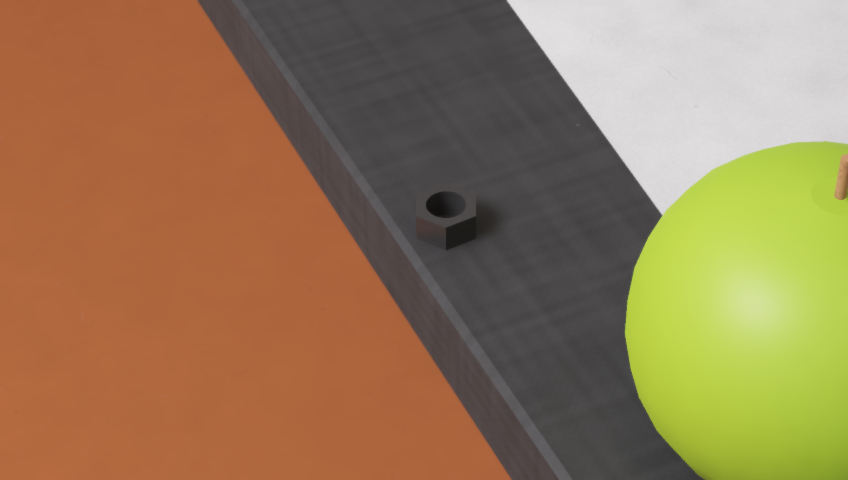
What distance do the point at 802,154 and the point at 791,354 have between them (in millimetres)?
50

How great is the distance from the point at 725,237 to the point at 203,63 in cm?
165.6

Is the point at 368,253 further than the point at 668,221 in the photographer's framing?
Yes

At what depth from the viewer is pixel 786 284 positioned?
0.352 meters

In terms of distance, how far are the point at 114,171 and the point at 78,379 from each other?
0.978 ft

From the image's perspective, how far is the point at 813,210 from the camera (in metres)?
0.360

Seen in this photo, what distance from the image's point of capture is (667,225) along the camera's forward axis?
0.381m

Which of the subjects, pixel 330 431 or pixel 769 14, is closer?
pixel 769 14

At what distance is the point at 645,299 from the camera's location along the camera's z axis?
1.235 feet

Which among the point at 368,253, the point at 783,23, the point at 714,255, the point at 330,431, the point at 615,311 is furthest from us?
the point at 330,431

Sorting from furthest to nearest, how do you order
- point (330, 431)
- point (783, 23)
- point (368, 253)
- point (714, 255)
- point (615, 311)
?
point (330, 431) → point (783, 23) → point (368, 253) → point (615, 311) → point (714, 255)

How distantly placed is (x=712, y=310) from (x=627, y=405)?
7.2 cm

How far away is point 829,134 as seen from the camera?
1.640 feet

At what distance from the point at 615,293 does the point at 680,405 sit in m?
0.089

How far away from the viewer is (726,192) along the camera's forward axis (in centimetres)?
37.3

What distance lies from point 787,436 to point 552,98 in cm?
18.4

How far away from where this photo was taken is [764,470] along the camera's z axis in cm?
36.3

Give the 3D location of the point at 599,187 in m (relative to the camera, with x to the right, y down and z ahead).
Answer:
(0.049, -0.015, 0.486)

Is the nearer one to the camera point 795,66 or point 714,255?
point 714,255

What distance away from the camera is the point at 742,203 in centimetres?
36.7

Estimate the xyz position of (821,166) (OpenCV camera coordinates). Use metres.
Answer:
(0.084, -0.016, 0.372)

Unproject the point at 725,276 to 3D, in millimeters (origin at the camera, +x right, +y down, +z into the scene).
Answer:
(62, 7, 359)

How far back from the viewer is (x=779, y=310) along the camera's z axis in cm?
35.1
